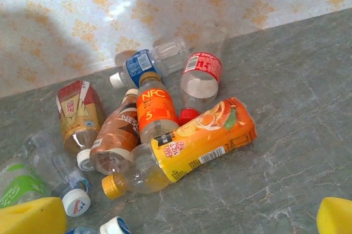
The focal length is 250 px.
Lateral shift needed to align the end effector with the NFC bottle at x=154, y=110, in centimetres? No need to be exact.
Probably 5 cm to the left.
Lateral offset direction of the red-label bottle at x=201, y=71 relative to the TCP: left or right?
Looks like right.
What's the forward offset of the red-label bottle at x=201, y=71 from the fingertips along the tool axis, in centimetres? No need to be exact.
31 cm forward.
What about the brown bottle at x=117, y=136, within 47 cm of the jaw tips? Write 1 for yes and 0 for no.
1
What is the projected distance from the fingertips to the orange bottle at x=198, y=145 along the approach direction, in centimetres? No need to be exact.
About 19 cm.
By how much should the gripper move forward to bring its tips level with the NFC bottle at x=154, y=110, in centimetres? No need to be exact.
Approx. 26 cm.
